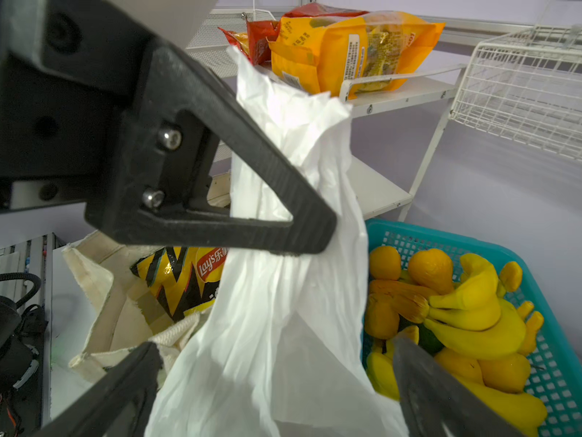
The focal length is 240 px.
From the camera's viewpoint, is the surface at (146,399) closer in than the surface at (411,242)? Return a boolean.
true
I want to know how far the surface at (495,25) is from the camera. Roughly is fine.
It's roughly 374 mm from the lens.
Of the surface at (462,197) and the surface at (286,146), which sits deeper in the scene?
The farther one is the surface at (462,197).
